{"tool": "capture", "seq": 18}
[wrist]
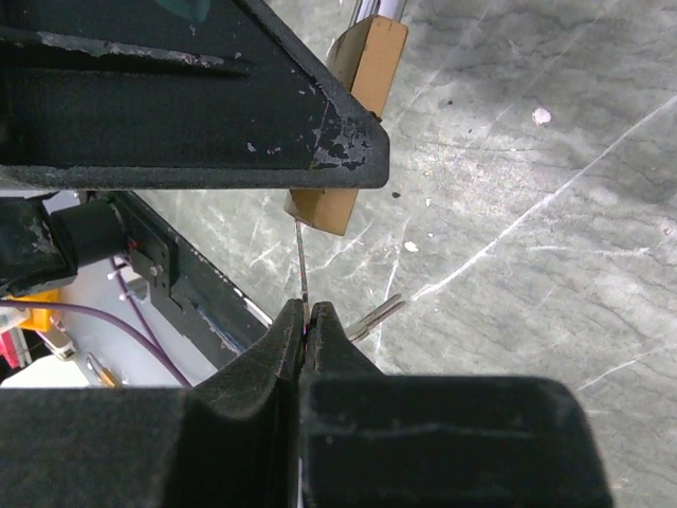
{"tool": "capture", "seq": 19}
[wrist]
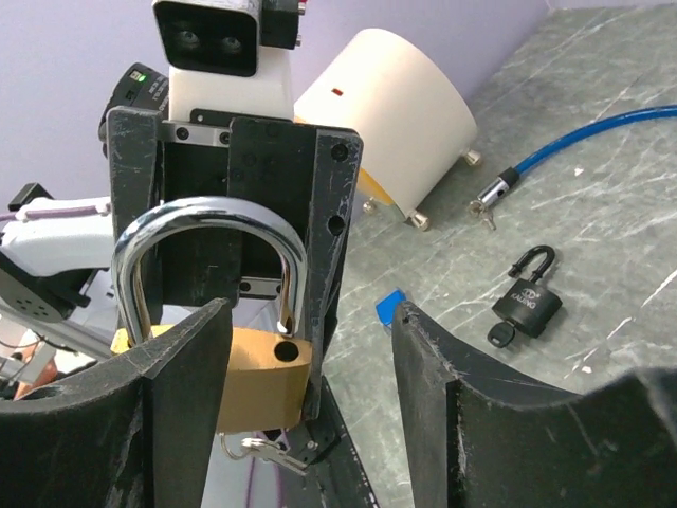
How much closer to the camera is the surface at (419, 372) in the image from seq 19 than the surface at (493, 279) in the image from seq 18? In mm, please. 126
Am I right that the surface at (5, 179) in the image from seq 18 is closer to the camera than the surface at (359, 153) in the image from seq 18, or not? Yes
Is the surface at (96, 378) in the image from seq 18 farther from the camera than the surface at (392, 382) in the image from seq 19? Yes
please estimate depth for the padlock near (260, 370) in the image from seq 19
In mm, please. 151
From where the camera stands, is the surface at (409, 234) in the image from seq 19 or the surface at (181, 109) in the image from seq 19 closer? surface at (181, 109) in the image from seq 19
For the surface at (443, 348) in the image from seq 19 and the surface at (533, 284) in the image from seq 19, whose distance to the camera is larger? surface at (533, 284) in the image from seq 19
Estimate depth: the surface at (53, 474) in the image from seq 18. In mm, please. 29
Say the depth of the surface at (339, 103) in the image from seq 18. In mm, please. 98
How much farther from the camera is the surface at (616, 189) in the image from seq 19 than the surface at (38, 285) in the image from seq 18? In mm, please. 99
